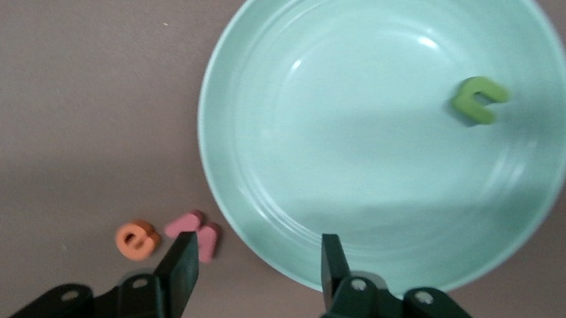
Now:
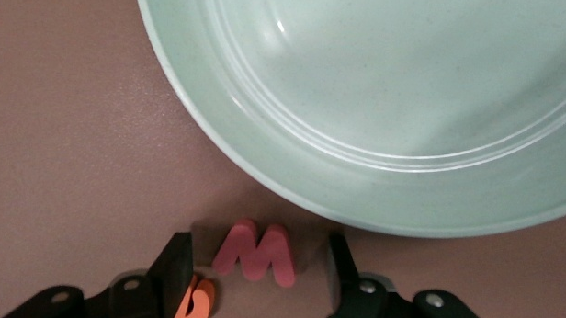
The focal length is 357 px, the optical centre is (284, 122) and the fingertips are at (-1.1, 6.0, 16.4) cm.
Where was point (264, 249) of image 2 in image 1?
[199, 234]
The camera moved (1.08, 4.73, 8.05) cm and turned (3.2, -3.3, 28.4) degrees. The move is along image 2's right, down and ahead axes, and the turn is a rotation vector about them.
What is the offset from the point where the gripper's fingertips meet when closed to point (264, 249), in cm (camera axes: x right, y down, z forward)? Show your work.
Match in image 1: (199, 234)
Lens distortion: small
Corrected for the turn = (199, 234) rotated by (-3.2, 3.3, -28.4) degrees = (287, 277)
Disparity in y = 277 - 249 = 28 px
Pixels from centre = 277 - 122 = 155 px
Depth = (focal length × move down - pixels from centre × move ahead) / disparity = (357 × 4.73 - 155 × 8.05) / 28 = (1688.61 - 1247.75) / 28 = 440.86 / 28 = 15.7 cm
Right of the camera = (x - centre x) × depth / focal length = (264 - 284) × 15.7 / 357 = -0.9 cm
Down from the camera = (y - centre y) × depth / focal length = (249 - 122) × 15.7 / 357 = 5.6 cm
Offset = (right, down, depth) - fingertips = (-0.9, 5.6, 15.7) - (-1.1, 6.0, 16.4) = (0.2, -0.4, -0.7) cm
Between the fingers? yes
